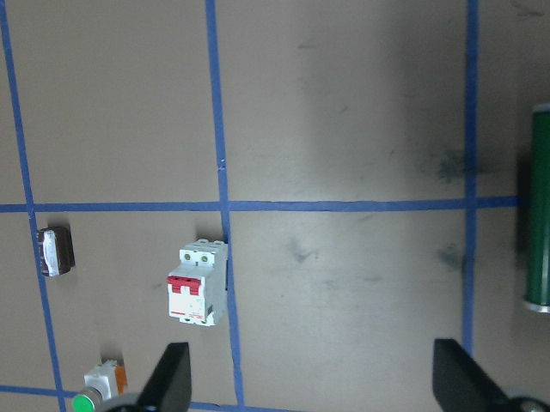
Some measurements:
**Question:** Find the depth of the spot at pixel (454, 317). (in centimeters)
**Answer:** Around 39.7 centimeters.

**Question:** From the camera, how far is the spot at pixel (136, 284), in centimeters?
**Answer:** Depth: 45.8 centimeters.

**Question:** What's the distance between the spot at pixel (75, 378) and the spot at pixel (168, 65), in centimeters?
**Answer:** About 39.8 centimeters, straight-line.

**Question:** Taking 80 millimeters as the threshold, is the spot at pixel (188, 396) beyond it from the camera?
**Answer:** yes

